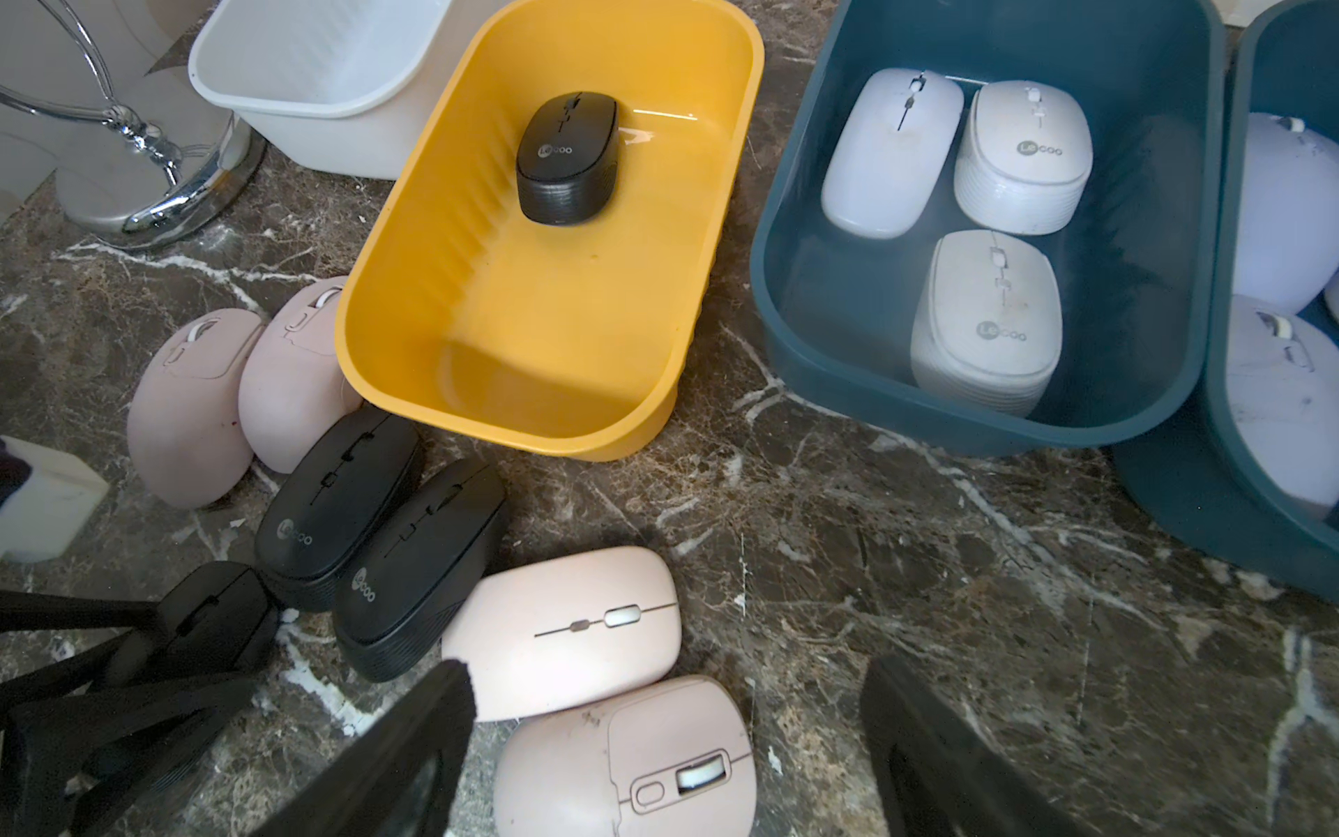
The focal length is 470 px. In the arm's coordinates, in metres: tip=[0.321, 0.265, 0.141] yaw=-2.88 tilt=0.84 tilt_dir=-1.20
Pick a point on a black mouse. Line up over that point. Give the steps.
Black mouse: at (569, 144)
Spot straight below the gripper: (704, 644)
Offset right in the picture ≈ -0.070 m
Offset up in the picture ≈ 0.248 m
Picture right, in the arm's axes = (cos(yaw), sin(yaw)) = (cos(-2.88), sin(-2.88)) = (-0.966, -0.259)
Picture up, in the arm's axes = (-sin(yaw), cos(yaw)) = (0.259, -0.966)
Move = offset right · picture right + offset up · picture up = -0.070 · (-0.966, -0.259) + 0.248 · (0.259, -0.966) = (0.132, -0.221) m
Target = tip + move = (0.321, 0.265) + (0.132, -0.221) = (0.453, 0.044) m
Length of the move = √(0.132² + (-0.221)²) = 0.257 m
Lined up to begin with (within 0.02 m)? 0.257 ≥ 0.02, so no
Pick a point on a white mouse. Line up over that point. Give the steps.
White mouse: at (895, 144)
Spot straight below the gripper: (704, 644)
Offset right in the picture ≈ 0.109 m
Offset up in the picture ≈ 0.233 m
Picture right, in the arm's axes = (cos(yaw), sin(yaw)) = (cos(-2.88), sin(-2.88)) = (-0.966, -0.259)
Picture up, in the arm's axes = (-sin(yaw), cos(yaw)) = (0.259, -0.966)
Move = offset right · picture right + offset up · picture up = 0.109 · (-0.966, -0.259) + 0.233 · (0.259, -0.966) = (-0.045, -0.253) m
Target = tip + move = (0.321, 0.265) + (-0.045, -0.253) = (0.276, 0.012) m
Length of the move = √((-0.045)² + (-0.253)²) = 0.257 m
Lined up to begin with (within 0.02 m)? 0.257 ≥ 0.02, so no
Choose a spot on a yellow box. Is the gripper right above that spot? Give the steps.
Yellow box: at (513, 329)
Spot straight below the gripper: (704, 644)
Offset right in the picture ≈ -0.107 m
Offset up in the picture ≈ 0.156 m
Picture right, in the arm's axes = (cos(yaw), sin(yaw)) = (cos(-2.88), sin(-2.88)) = (-0.966, -0.259)
Picture up, in the arm's axes = (-sin(yaw), cos(yaw)) = (0.259, -0.966)
Move = offset right · picture right + offset up · picture up = -0.107 · (-0.966, -0.259) + 0.156 · (0.259, -0.966) = (0.144, -0.123) m
Target = tip + move = (0.321, 0.265) + (0.144, -0.123) = (0.465, 0.142) m
Length of the move = √(0.144² + (-0.123)²) = 0.189 m
Lined up (within 0.02 m)? 0.189 ≥ 0.02, so no
